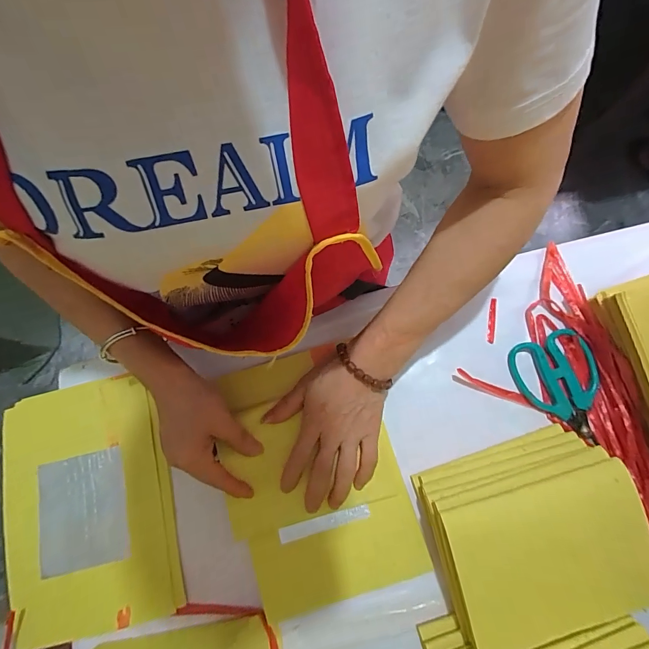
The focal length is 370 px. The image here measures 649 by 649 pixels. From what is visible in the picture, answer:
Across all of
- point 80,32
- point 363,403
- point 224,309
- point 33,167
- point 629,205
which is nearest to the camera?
point 80,32

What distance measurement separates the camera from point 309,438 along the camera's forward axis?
1.156 feet

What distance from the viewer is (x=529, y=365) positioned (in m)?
0.39

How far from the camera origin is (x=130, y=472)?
38.1 centimetres

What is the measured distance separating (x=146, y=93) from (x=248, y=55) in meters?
0.04

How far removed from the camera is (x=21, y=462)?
395 mm

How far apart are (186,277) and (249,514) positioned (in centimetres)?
28.2

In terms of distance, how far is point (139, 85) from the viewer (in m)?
0.14

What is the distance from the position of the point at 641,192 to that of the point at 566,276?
1443mm

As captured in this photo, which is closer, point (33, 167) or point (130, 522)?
point (33, 167)

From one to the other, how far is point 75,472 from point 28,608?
12.3 centimetres

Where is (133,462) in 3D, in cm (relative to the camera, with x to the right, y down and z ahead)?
(-19.5, 14.0, 38.3)

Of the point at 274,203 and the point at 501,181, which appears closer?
the point at 274,203

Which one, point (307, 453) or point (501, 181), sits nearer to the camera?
point (501, 181)

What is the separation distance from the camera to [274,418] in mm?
363

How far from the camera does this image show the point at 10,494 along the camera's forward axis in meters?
0.38

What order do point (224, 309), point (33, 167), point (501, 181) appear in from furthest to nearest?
point (224, 309) > point (501, 181) > point (33, 167)

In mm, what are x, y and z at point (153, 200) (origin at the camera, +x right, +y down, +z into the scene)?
(-74, -54, 161)

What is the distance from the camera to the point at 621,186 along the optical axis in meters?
1.44

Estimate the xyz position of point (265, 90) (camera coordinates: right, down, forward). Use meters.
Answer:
(-0.024, -0.095, 0.148)

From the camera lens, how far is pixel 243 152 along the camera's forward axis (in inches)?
6.28

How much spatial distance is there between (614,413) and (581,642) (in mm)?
197

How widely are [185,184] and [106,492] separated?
35.6 cm
